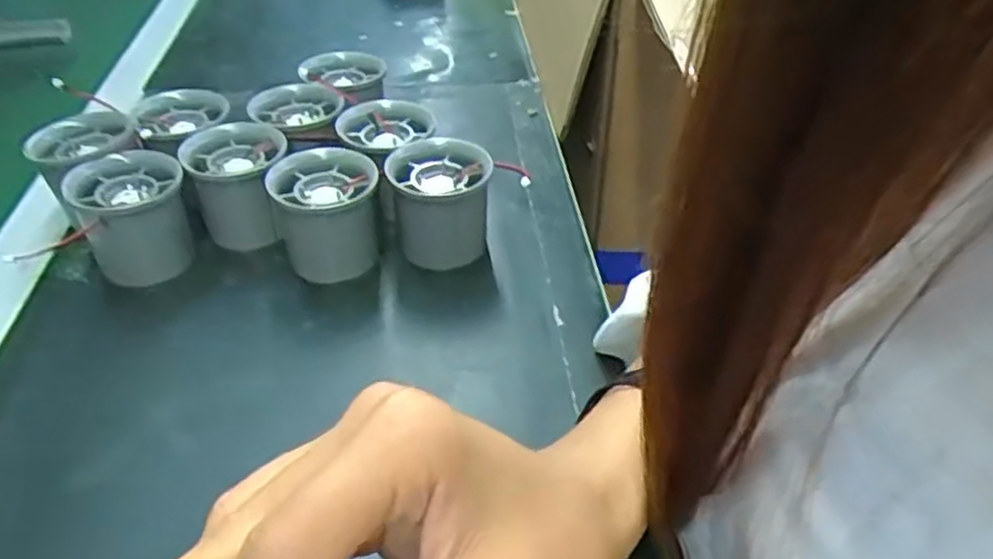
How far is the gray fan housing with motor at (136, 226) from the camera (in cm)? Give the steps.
Endpoints: (130, 150), (130, 287)
Physical size: about 7.1 cm
Size in the image = 287 - 150 = 137 px
Focal length: about 750 px
Depth = focal length * physical size / size in the image = 750 * 7.1 / 137 = 38.9 cm
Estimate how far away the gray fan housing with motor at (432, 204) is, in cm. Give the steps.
Endpoints: (438, 137), (438, 271)
Physical size: about 7.3 cm
Size in the image = 271 - 137 = 134 px
Depth = focal length * physical size / size in the image = 750 * 7.3 / 134 = 40.9 cm
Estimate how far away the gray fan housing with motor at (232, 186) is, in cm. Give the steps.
Endpoints: (233, 122), (233, 251)
Physical size: about 7.2 cm
Size in the image = 251 - 122 = 129 px
Depth = focal length * physical size / size in the image = 750 * 7.2 / 129 = 41.9 cm
